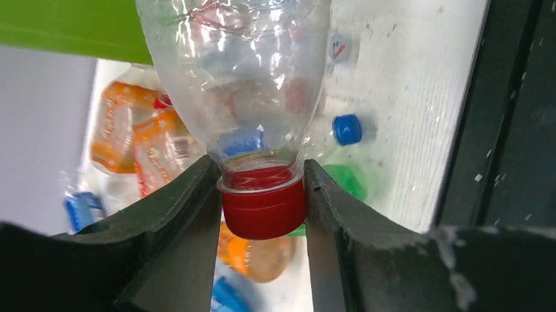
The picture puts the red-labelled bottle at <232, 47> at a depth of 13 cm.
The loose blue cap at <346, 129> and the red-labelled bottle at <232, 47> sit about 23 cm from each other.
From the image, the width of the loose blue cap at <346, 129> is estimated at 3 cm.
